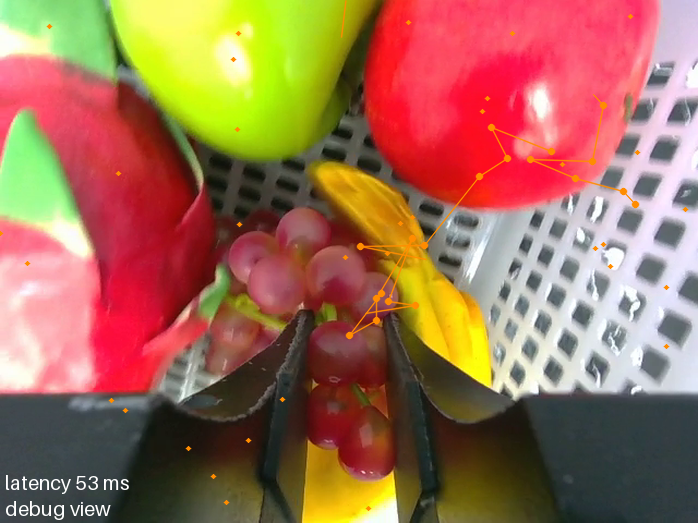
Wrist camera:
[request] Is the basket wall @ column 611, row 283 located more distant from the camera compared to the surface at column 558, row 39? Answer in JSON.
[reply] {"value": true}
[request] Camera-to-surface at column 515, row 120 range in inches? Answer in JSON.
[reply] {"value_in": 3.9}
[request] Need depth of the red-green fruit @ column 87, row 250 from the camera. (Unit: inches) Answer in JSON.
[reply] {"value_in": 4.2}
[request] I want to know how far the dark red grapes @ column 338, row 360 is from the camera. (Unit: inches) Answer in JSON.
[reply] {"value_in": 4.7}
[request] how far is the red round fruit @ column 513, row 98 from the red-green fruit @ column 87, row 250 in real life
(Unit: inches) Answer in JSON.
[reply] {"value_in": 4.3}
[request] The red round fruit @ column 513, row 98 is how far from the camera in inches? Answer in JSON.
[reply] {"value_in": 3.8}
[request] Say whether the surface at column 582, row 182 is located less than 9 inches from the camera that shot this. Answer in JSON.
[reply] {"value": true}
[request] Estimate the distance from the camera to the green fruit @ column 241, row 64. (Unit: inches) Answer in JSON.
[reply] {"value_in": 3.9}
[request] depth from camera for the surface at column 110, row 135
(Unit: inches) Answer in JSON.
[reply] {"value_in": 4.6}
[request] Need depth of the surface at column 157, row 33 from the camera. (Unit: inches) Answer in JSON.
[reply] {"value_in": 3.9}
